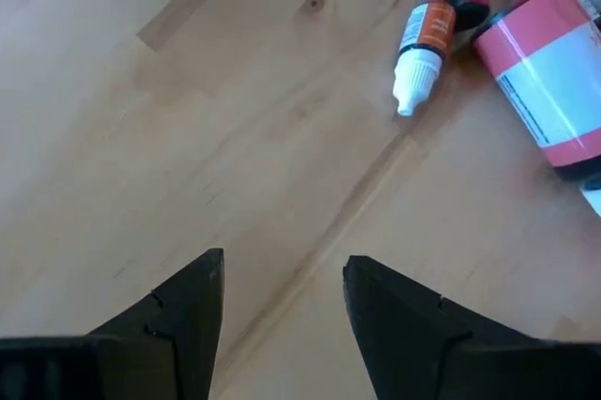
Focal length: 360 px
### Gripper-frame vertical error to the white cap at 419,67, in cm?
Jog 5.8 centimeters up.

### How far to go forward till I'm level with the white cap at 419,67, in cm?
6.1 centimeters ahead.

### Give me the side offset to the white cap at 419,67, measured from the fingertips. Report lengths in cm.
5.7 centimeters to the right or so.

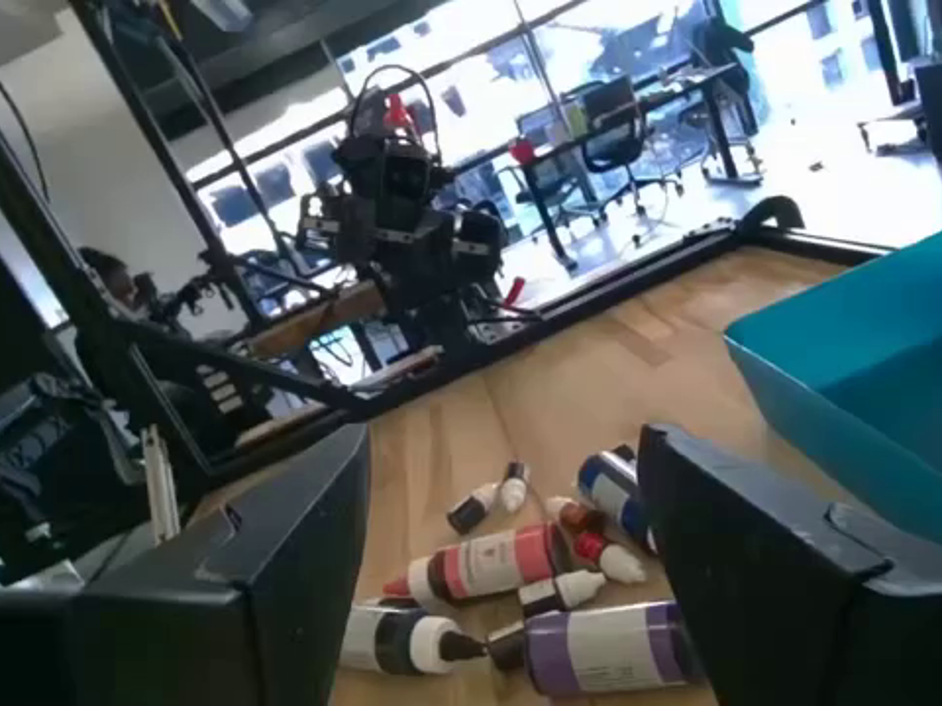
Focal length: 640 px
### How far to go forward till I'm level with the teal bin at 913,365, in cm?
28.2 centimeters ahead.

### Give me the side offset to the teal bin, measured from the fingertips. Report lengths in cm.
27.9 centimeters to the right or so.

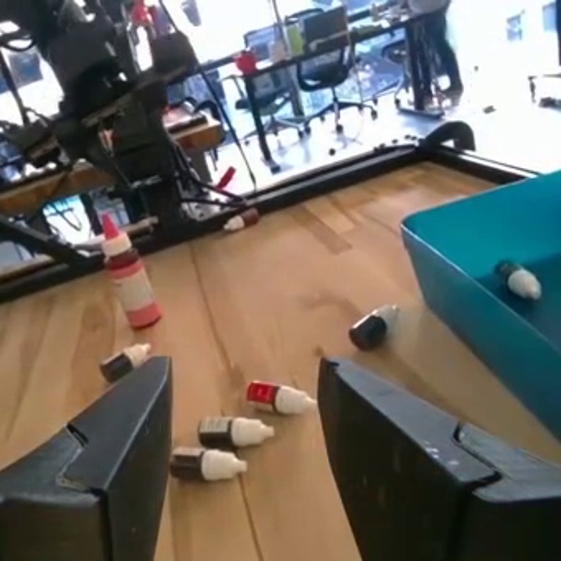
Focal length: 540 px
### How far to go forward till I'm level with the white cap at 220,464, in cm?
16.6 centimeters ahead.

### Give me the side offset to the white cap at 220,464, measured from the fingertips. Report lengths in cm.
0.4 centimeters to the left or so.

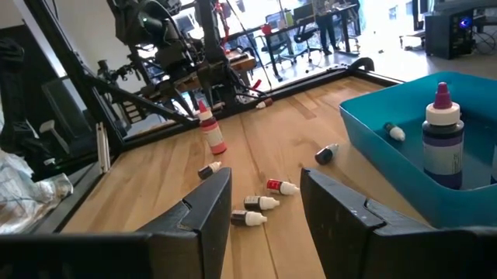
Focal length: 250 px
### How far to go forward till I'm level with the white cap at 254,218, in cm?
16.7 centimeters ahead.

### Give me the side offset to the white cap at 254,218, measured from the fingertips. Report lengths in cm.
0.4 centimeters to the left or so.

